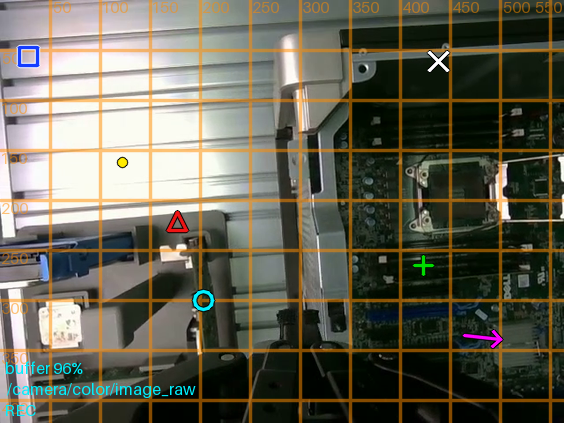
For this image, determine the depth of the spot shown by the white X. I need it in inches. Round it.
about 8 inches
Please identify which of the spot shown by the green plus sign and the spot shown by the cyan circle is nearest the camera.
the spot shown by the cyan circle
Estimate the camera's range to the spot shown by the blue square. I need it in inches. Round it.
about 14 inches
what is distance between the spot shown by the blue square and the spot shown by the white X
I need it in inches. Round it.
about 16 inches
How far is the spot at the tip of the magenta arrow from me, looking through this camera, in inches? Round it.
about 14 inches
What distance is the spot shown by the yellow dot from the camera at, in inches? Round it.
about 15 inches
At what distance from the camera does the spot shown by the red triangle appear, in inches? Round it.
about 15 inches
